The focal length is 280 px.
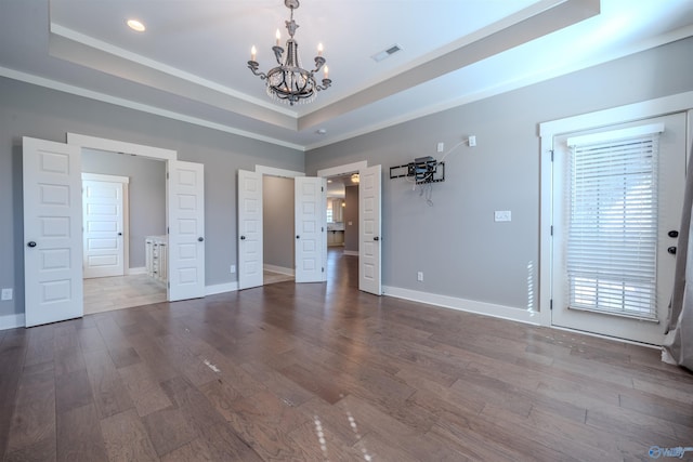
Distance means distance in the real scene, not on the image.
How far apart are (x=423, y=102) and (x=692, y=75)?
2452 mm

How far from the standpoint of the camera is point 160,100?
12.6 feet

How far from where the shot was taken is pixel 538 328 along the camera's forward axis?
3.13 metres

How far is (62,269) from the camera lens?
3.38m

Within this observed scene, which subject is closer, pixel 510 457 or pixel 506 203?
pixel 510 457

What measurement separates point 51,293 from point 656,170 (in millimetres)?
6493

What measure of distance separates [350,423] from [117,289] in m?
5.39

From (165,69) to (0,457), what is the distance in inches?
151

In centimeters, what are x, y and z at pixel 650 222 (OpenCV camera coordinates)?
(284, -8, 264)

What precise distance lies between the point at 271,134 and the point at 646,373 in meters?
5.64

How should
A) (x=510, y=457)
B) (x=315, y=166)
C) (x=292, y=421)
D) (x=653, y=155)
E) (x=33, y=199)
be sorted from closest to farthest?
(x=510, y=457) < (x=292, y=421) < (x=653, y=155) < (x=33, y=199) < (x=315, y=166)

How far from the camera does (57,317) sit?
132 inches

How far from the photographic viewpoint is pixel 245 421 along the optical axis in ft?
5.45

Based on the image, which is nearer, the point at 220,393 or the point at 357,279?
the point at 220,393

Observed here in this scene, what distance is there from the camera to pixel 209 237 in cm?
475

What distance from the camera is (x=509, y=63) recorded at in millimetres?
2938

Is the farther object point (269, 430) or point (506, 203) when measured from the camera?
point (506, 203)

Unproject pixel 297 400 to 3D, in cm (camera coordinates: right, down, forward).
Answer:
(-32, 112, 185)

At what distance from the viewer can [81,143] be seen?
3572 millimetres

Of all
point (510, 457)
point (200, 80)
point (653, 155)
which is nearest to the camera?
point (510, 457)

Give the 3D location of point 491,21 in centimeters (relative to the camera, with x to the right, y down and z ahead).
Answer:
(140, -204, 273)

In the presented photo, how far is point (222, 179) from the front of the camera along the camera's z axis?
4.89m

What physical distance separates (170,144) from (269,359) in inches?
146
